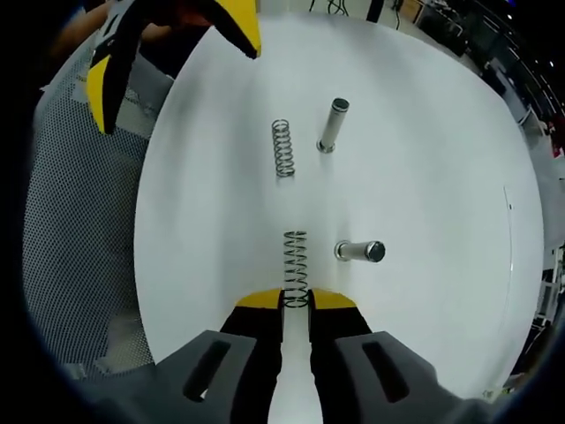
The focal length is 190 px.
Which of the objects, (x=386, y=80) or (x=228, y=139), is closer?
(x=228, y=139)

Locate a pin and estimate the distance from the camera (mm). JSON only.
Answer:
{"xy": [361, 252], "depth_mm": 97}

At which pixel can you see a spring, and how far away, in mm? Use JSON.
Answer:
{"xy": [295, 261], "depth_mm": 142}

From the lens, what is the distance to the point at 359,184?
0.516 feet

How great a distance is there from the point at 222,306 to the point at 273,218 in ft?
0.278

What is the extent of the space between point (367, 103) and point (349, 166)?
9.5 centimetres

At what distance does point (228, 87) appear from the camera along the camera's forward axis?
7.06 inches

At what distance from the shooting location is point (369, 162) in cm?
16.2

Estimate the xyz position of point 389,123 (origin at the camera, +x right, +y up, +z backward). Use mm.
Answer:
(114, 100, -175)

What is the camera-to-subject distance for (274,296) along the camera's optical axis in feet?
0.323

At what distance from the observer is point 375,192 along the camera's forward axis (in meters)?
0.156

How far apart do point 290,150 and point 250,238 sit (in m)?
0.083

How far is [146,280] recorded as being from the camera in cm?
13.3

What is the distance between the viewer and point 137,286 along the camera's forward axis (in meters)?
0.131

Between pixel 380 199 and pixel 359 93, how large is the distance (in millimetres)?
135

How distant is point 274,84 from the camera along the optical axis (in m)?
0.181

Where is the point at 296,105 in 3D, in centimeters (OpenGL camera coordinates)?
(0.7, 11.0, -17.4)

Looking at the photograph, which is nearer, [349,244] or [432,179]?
[349,244]

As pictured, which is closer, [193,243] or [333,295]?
[333,295]
